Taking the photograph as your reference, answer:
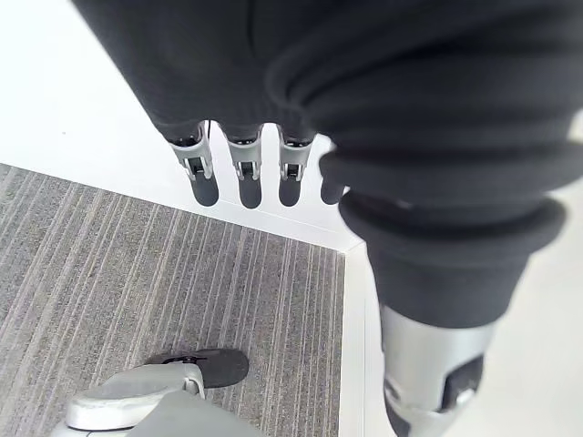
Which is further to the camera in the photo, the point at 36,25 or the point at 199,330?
the point at 199,330

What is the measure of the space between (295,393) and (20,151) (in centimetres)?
69.4

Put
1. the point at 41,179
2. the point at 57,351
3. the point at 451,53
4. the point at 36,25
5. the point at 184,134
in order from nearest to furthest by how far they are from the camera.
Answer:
the point at 451,53
the point at 184,134
the point at 36,25
the point at 57,351
the point at 41,179

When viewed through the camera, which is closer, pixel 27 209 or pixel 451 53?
pixel 451 53

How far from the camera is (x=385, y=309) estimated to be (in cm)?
6.9

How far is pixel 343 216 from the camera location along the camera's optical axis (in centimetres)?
7.5

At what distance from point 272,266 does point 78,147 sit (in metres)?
0.43

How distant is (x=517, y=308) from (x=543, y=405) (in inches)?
3.79

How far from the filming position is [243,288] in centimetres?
61.0

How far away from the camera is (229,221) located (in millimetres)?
662

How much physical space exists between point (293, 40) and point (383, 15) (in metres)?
0.02

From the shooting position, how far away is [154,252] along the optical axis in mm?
581

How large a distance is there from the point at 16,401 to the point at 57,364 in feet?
0.23

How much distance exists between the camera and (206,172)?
0.16m

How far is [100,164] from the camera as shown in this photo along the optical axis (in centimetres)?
52.8

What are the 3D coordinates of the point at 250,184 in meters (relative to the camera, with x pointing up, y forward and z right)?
(0.028, 0.185, -0.032)

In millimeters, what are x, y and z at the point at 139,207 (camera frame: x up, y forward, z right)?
(42, 608, -347)

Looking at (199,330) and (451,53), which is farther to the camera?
(199,330)

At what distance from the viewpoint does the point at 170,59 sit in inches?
2.46

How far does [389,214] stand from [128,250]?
625mm

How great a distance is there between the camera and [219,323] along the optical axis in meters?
0.57

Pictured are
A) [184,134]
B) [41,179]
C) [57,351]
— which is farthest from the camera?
[41,179]

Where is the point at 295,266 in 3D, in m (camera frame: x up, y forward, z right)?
(-0.097, 0.668, -0.007)
